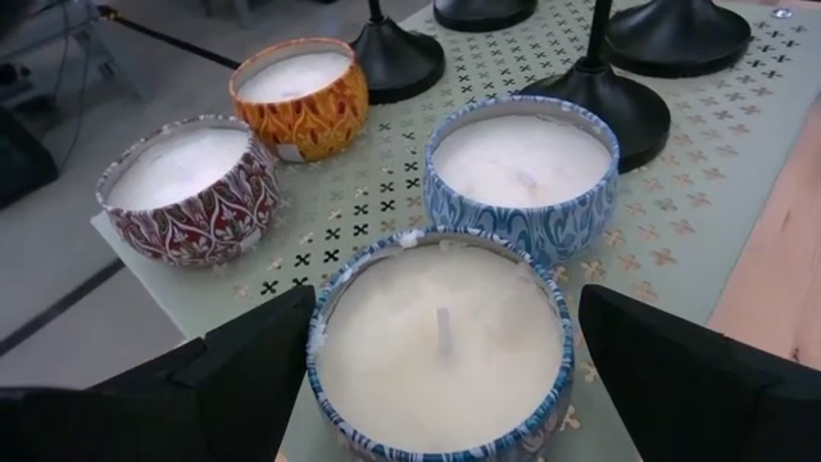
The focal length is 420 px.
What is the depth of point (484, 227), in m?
0.13
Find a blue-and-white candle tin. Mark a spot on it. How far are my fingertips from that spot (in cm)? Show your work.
Where the fingertips would meet: pixel (452, 307), depth ≈ 11.0 cm
Blue-and-white candle tin: pixel (436, 347), depth ≈ 10.3 cm
Forward = object depth - fingertip depth = 10.3 - 11.0 = -0.7 cm
Right of the fingertips ≈ -0.4 cm
Down from the fingertips ≈ 0.9 cm
Straight-line distance = sqrt(forward^2 + right^2 + down^2) = sqrt((-0.7)^2 + (-0.4)^2 + 0.9^2) = 1.2 cm
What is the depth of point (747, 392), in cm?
6.0
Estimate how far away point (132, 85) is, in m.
2.78
